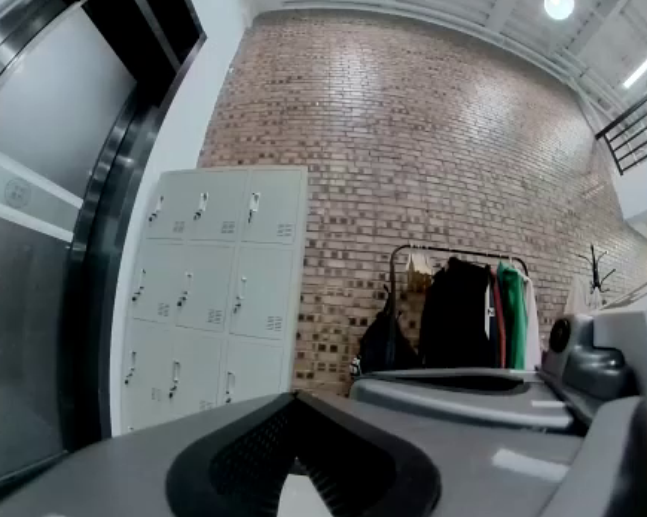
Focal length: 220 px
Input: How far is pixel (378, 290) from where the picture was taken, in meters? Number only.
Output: 1.4
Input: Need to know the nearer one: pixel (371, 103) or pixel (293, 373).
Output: pixel (293, 373)
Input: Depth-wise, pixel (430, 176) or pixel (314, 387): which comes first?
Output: pixel (314, 387)
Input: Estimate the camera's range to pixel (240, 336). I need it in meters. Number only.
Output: 0.9
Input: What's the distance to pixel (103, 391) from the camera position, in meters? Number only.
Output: 0.6
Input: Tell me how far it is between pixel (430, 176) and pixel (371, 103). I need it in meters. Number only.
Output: 0.9
